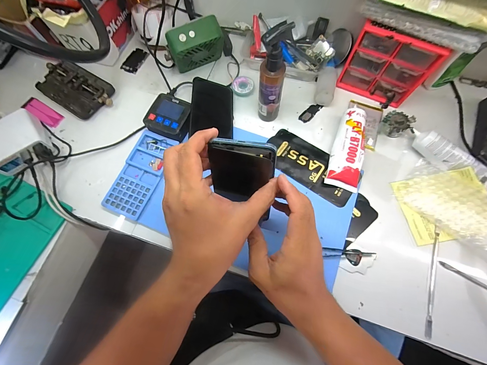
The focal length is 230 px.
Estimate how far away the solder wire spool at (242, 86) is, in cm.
46.1
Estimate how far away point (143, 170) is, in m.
0.391
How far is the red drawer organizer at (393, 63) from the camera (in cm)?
40.1
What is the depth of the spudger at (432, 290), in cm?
33.0
